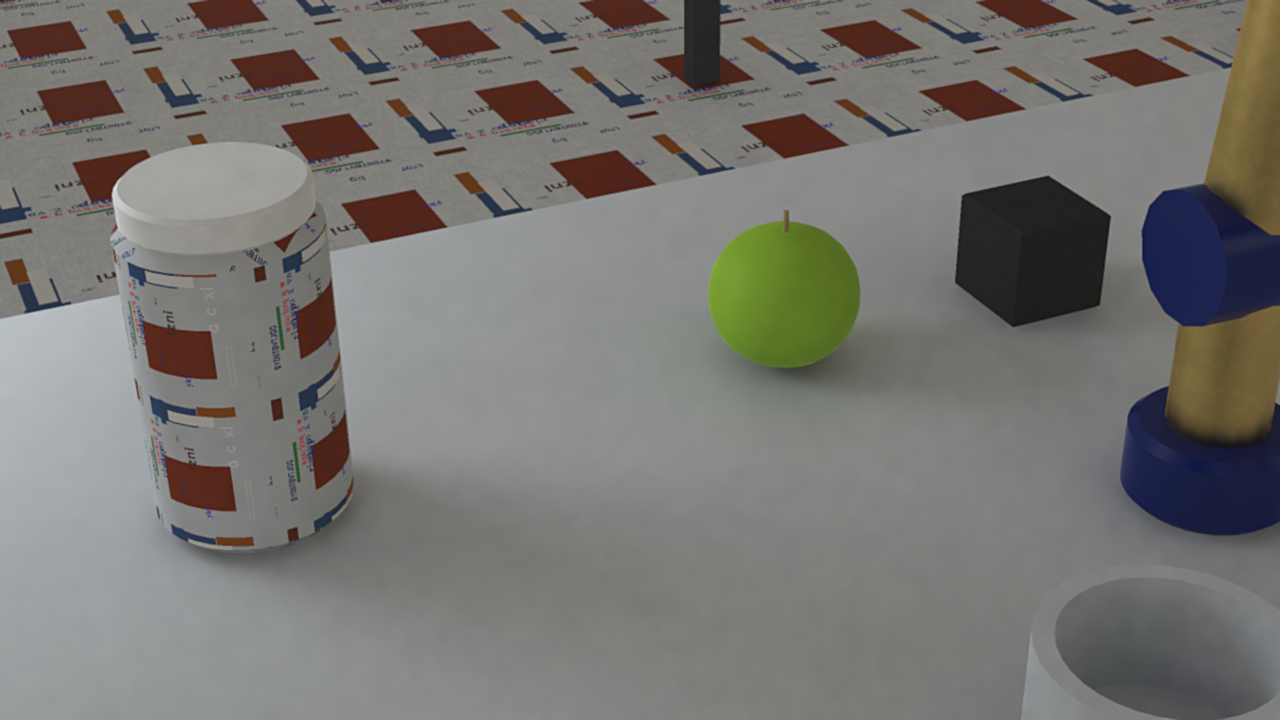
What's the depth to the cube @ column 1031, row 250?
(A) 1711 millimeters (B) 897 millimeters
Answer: B
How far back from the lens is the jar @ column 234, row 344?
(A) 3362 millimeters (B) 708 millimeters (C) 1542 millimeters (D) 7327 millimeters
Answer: B
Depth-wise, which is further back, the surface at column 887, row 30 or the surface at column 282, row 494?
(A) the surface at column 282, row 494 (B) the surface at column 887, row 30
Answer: B
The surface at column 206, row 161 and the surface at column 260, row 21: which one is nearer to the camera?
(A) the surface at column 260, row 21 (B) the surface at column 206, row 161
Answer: B
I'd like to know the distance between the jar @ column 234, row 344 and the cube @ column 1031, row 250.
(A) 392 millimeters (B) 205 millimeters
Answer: A
